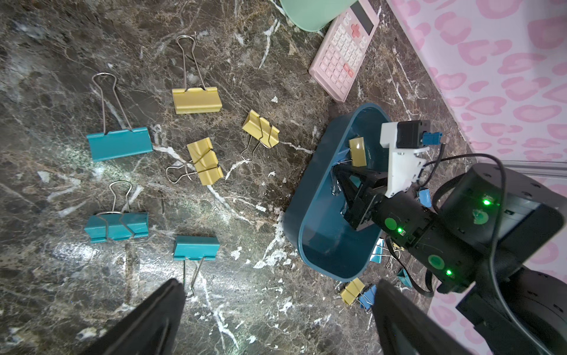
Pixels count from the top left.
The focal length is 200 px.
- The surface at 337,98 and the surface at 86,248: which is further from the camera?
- The surface at 337,98
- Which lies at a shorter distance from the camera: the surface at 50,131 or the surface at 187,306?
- The surface at 50,131
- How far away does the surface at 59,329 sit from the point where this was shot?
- 20.3cm
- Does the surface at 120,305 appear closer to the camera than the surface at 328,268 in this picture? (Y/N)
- Y
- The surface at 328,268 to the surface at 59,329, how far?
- 32.3cm
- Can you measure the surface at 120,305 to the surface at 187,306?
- 7.4cm
